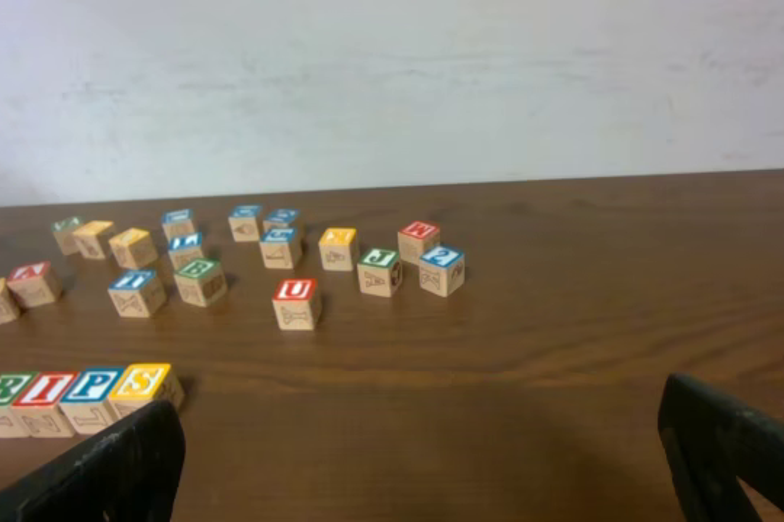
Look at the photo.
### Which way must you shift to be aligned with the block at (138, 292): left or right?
Left for the block at (138, 292).

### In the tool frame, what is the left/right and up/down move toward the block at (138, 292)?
It's 22.8 centimeters left and 11.9 centimeters down.

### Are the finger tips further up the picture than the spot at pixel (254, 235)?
No.

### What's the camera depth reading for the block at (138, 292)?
Somewhere near 39.6 centimeters.

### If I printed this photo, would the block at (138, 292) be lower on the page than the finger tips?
No.

